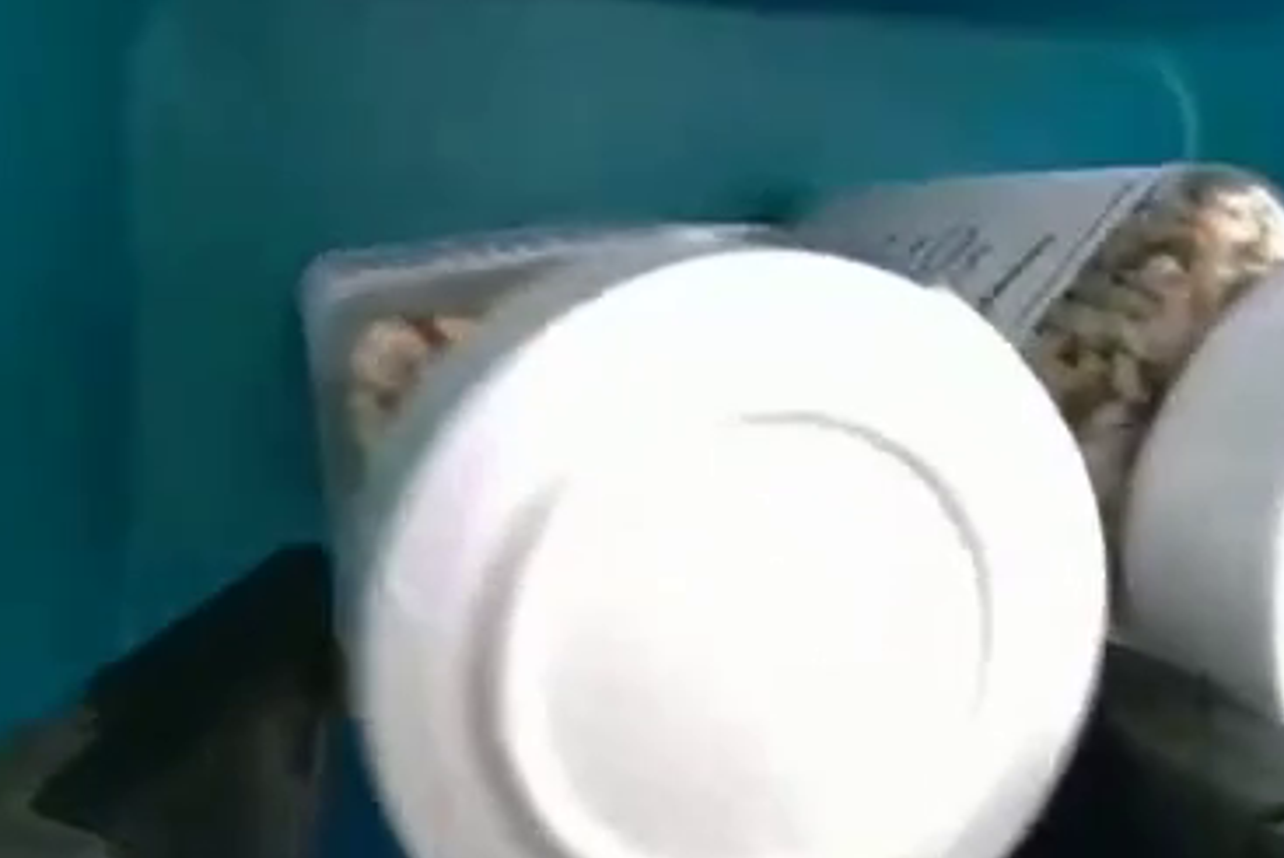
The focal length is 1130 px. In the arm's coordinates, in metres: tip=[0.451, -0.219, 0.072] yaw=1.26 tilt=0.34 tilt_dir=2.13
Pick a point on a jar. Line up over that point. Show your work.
Jar: pixel (722, 611)
Where the gripper would land: (613, 596)
Error right in the picture ≈ -0.009 m (as if seen from straight overhead; perspective puts the point's pixel right of the landing spot)
Error up in the picture ≈ 0.011 m
Picture right, in the arm's axes = (cos(yaw), sin(yaw)) = (cos(1.26), sin(1.26)) = (0.306, 0.952)
Picture up, in the arm's axes = (-sin(yaw), cos(yaw)) = (-0.952, 0.306)
Move = error right * picture right + error up * picture up = -0.009 * (0.306, 0.952) + 0.011 * (-0.952, 0.306) = (-0.013, -0.005) m
New position = tip + move = (0.451, -0.219) + (-0.013, -0.005) = (0.438, -0.224) m
Distance to move = sqrt((-0.013)^2 + (-0.005)^2) = 0.014 m
Already lined up (within 0.02 m)? 0.014 < 0.02, so yes
